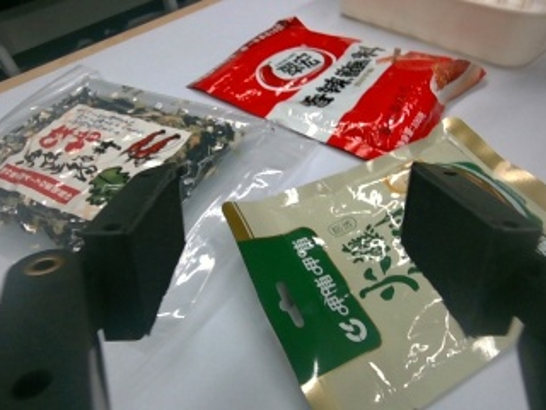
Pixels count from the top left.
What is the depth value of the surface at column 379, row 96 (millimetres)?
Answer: about 284 mm
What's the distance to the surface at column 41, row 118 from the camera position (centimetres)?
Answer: about 30.7 cm
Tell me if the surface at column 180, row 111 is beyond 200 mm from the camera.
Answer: yes
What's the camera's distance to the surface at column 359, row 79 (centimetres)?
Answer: about 31.1 cm
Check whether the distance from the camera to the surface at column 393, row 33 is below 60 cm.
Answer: yes
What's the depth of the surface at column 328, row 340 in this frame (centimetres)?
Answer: about 17.3 cm
